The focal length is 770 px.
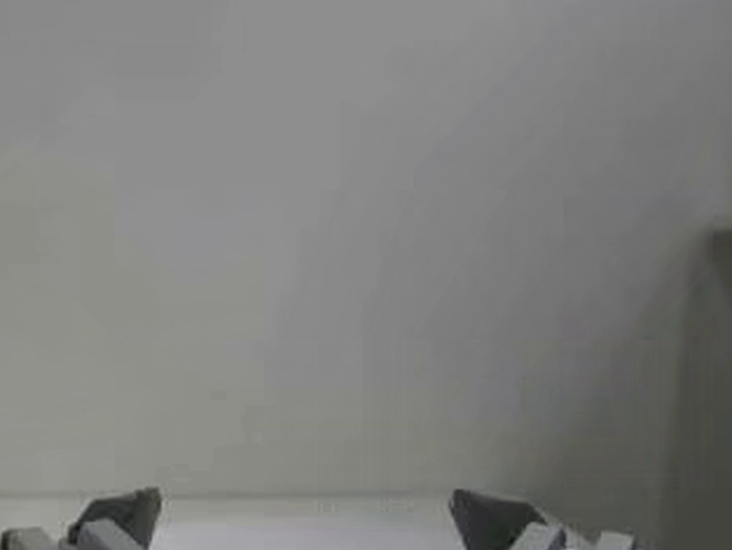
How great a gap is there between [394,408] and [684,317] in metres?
0.33

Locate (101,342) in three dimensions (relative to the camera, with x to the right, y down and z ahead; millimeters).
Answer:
(-248, 63, 691)

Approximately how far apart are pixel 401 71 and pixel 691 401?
0.46 metres

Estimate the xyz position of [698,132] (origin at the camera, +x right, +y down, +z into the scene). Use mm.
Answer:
(338, -145, 846)

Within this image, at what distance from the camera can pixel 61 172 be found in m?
0.68

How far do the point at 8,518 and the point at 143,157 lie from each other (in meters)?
0.34

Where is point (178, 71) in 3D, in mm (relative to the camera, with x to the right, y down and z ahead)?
(-176, -189, 708)

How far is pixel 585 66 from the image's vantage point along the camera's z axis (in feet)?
2.67

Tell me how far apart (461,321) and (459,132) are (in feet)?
0.61

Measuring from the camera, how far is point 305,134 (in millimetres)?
739

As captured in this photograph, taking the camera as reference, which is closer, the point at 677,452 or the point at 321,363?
the point at 321,363

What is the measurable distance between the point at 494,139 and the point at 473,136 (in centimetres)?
2.2

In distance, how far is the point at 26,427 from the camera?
0.67 meters

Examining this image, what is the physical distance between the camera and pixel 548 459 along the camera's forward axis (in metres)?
0.81

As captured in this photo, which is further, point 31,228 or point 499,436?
point 499,436

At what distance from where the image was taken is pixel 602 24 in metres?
0.82

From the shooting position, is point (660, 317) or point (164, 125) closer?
point (164, 125)

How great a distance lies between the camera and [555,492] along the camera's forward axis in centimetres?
80.9

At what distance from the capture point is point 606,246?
82.2 cm

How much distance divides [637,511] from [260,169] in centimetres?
53.1

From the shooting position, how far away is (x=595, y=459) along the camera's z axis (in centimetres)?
82.1
